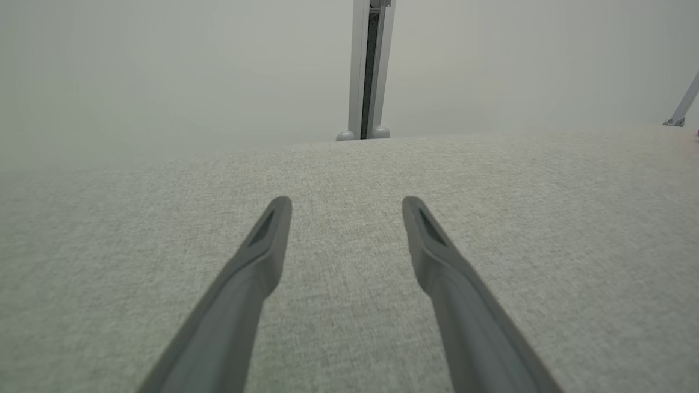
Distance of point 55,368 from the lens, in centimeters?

9.3

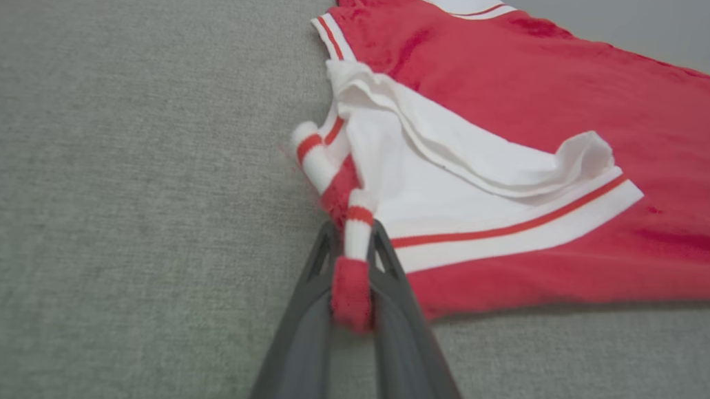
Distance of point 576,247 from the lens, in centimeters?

13.5

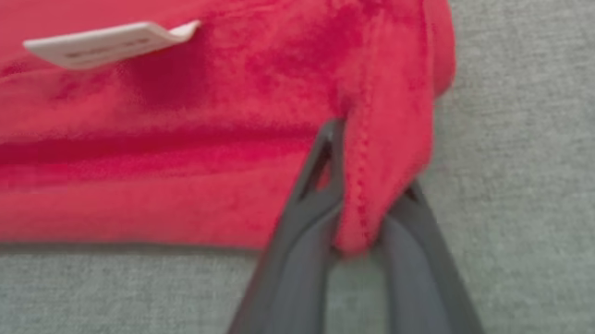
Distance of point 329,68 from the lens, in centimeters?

12.0

